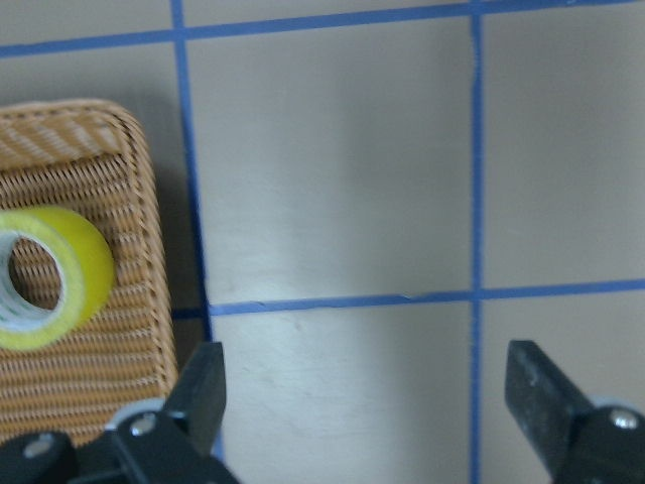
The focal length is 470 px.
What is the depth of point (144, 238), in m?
0.350
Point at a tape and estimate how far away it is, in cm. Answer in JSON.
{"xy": [79, 251], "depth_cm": 36.3}
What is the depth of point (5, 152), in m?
0.366
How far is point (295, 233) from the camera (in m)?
0.407
